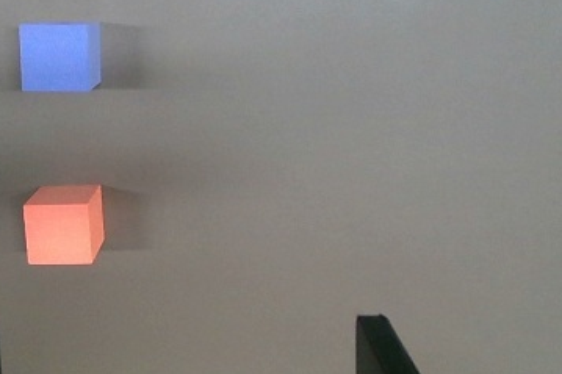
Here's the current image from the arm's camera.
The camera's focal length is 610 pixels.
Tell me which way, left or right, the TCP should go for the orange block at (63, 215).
Left
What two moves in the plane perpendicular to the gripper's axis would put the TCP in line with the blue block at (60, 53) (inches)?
4.9 inches to the left, 2.5 inches up
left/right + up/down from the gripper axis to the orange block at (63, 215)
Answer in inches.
5.1 inches to the left, 3.4 inches down
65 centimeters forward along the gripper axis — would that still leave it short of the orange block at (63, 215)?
No
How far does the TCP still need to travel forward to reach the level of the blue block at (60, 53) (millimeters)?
384 millimeters
